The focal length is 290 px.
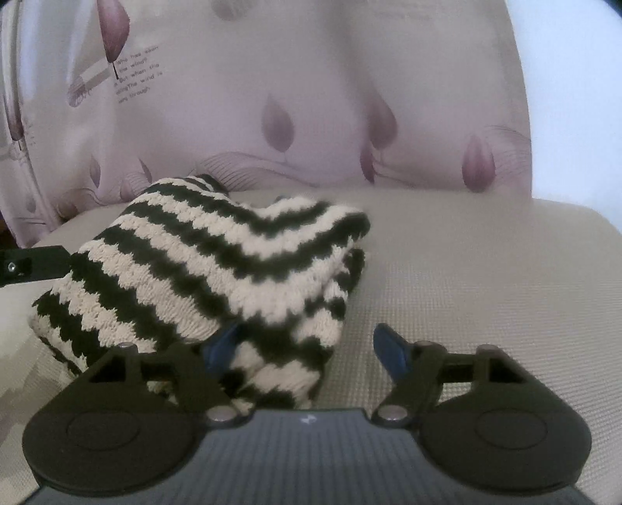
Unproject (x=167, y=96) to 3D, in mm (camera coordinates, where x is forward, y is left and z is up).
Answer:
(370, 236, 268)

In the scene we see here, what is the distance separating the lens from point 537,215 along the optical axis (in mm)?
297

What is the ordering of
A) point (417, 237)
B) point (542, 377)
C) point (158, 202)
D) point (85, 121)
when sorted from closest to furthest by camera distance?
point (542, 377) → point (158, 202) → point (417, 237) → point (85, 121)

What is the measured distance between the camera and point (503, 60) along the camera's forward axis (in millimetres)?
247

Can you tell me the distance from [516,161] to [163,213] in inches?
17.55

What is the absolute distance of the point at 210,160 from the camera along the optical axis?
44.6cm

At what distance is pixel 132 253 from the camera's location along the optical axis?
6.60 inches

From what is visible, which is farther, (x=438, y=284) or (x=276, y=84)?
(x=276, y=84)

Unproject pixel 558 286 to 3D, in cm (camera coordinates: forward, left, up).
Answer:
(18.4, -21.3, -2.1)

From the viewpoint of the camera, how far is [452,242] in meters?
0.26

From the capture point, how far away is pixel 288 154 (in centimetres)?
42.7

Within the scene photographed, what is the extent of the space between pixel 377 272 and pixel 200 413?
200 millimetres

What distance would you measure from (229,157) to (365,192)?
22.7 cm

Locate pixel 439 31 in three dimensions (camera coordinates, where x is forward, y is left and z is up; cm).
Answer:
(24.4, -15.5, 28.3)

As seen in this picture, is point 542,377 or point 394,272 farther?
point 394,272

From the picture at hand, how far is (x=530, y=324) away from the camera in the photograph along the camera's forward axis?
159 millimetres

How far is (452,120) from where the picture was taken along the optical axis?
0.32 m

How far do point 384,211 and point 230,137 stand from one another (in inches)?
10.74

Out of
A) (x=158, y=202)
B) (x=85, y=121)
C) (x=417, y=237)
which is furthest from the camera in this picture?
(x=85, y=121)

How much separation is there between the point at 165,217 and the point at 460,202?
1.111ft

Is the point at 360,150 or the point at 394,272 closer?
the point at 394,272

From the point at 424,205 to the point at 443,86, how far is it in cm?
16.0

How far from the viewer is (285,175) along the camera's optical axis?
1.463 feet
